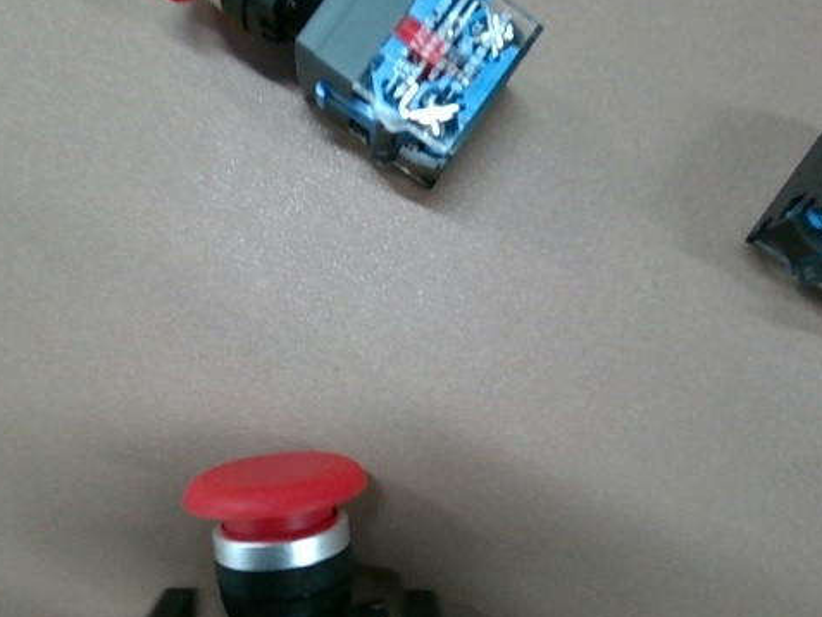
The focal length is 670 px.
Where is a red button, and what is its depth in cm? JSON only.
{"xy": [271, 495], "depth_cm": 13.2}
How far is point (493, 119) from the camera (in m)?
0.16
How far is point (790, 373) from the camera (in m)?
0.16
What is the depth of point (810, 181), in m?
0.14
